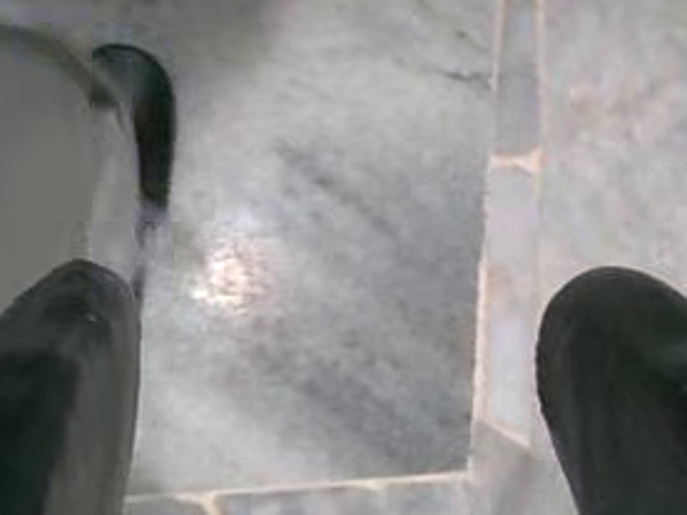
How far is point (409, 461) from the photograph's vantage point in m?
0.65

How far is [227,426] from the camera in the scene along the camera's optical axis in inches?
24.87

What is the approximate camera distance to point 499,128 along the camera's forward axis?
623mm

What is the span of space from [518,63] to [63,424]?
0.58 m

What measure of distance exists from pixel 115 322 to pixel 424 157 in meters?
0.54

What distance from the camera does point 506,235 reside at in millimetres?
635

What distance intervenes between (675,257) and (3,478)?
634 mm

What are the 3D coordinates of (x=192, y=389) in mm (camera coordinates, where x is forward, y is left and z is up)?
(625, 94, -81)

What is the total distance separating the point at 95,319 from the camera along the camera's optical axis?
8.6 centimetres

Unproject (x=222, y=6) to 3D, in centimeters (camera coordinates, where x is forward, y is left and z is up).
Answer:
(58.5, 7.1, 14.7)

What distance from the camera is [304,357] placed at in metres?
0.63

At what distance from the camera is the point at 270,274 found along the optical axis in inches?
24.34

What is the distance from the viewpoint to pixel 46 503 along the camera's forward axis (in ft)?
0.21

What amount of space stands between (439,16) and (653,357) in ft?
1.79

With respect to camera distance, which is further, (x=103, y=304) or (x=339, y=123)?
(x=339, y=123)

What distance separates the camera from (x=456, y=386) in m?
0.65

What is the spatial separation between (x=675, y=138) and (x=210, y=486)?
36.0 centimetres

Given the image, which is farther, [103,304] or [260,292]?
[260,292]

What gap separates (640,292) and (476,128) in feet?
1.75

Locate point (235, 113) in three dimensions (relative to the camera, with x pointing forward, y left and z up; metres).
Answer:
(0.597, 0.065, 0.086)
